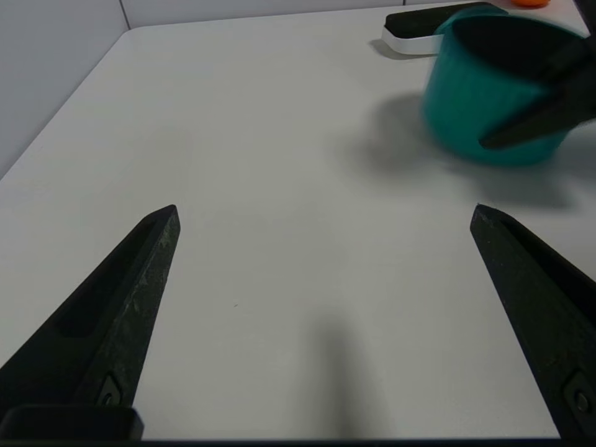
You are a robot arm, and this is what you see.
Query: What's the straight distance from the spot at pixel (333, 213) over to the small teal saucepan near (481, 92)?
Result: 5.0 inches
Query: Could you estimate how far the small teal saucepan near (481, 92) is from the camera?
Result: 10.6 inches
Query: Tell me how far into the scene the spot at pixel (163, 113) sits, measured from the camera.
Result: 15.8 inches
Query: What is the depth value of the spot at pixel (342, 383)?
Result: 8.3 inches
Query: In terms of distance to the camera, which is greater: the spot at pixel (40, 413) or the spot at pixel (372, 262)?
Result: The spot at pixel (372, 262)
